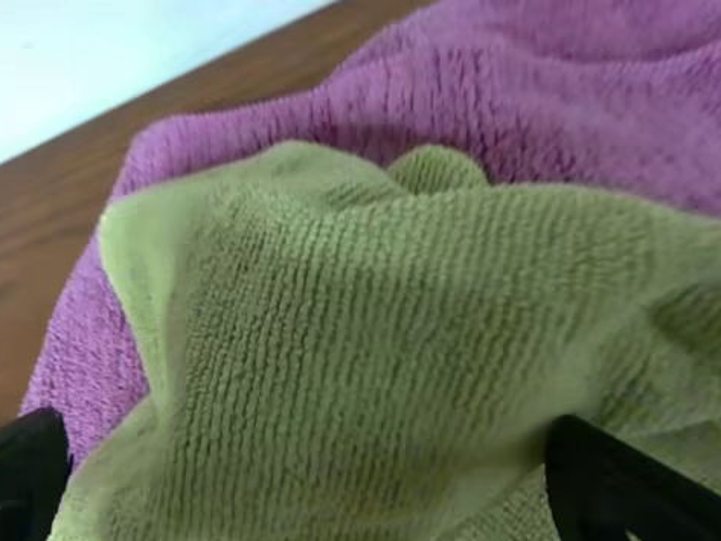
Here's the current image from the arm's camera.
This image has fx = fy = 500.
Operator: Would you say the end effector should go up or down, in its camera view, to point directly at the cloth @ (380, 314)?
(A) down
(B) up
Robot: B
Operator: Checking alignment with the cloth @ (380, 314): does the arm go left or right?
(A) left
(B) right
Robot: B
Operator: What's the camera depth reading for the cloth @ (380, 314)?
(A) 5.6 cm
(B) 8.6 cm
Robot: B
